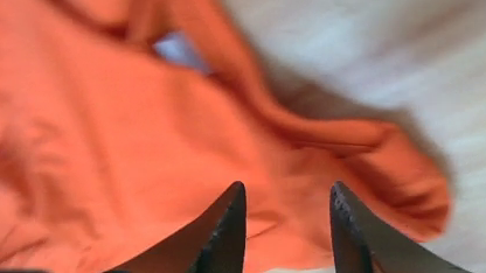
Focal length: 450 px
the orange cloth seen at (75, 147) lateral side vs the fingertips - left
